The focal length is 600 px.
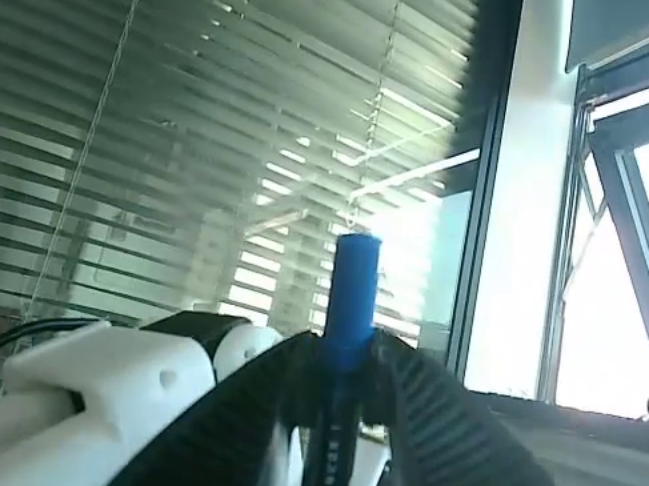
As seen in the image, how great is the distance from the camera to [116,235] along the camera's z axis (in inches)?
25.75

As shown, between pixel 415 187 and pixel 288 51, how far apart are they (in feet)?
0.793

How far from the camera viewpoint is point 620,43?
77.0cm

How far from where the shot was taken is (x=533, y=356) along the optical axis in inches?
31.65

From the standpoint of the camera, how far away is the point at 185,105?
0.690m

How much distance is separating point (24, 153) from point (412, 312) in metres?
0.482

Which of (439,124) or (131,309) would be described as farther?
(439,124)

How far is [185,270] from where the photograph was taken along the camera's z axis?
681 millimetres

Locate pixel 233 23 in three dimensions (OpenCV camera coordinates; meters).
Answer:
(-0.106, -0.260, 0.720)

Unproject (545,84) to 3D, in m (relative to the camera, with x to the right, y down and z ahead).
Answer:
(0.330, -0.237, 0.870)

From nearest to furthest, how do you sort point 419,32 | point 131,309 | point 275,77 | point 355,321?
1. point 355,321
2. point 131,309
3. point 275,77
4. point 419,32

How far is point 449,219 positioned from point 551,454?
34.3 centimetres

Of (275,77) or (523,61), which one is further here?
(523,61)

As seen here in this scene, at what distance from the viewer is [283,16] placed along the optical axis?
746 mm

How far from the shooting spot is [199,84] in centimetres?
69.8

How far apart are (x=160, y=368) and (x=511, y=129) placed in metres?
0.773

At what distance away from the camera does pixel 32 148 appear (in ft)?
2.051

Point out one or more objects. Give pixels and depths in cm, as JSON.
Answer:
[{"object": "blue-capped pen", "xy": [353, 290], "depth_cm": 12.4}]
